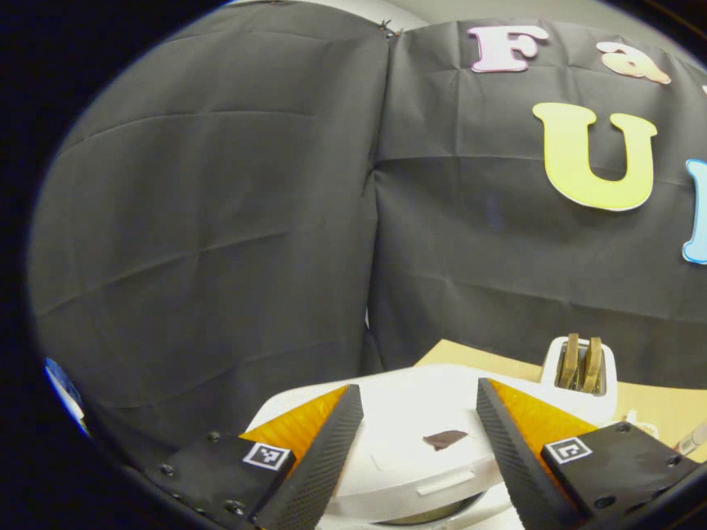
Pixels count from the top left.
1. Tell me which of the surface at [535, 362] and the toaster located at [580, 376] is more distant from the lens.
The more distant is the surface at [535, 362].
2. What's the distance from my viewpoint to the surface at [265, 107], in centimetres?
Around 58.4 centimetres.
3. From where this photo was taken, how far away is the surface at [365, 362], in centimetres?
Its depth is about 101.0 centimetres.
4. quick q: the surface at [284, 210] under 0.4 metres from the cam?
no
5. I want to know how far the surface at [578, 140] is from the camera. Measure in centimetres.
Depth: 38.6 centimetres.
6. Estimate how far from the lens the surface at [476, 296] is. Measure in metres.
The surface at [476, 296] sits about 0.680 metres away.
